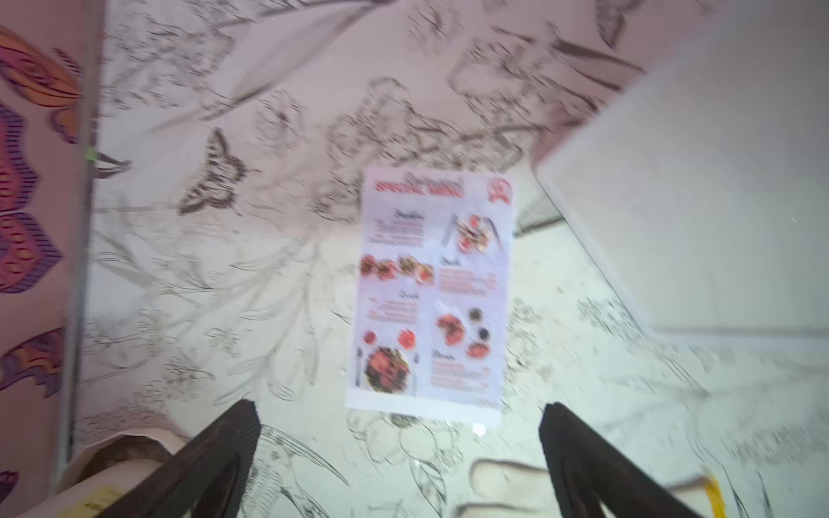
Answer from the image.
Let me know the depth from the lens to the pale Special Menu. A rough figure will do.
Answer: about 0.26 metres
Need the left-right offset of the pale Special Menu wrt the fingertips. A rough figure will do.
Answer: right by 0.03 metres
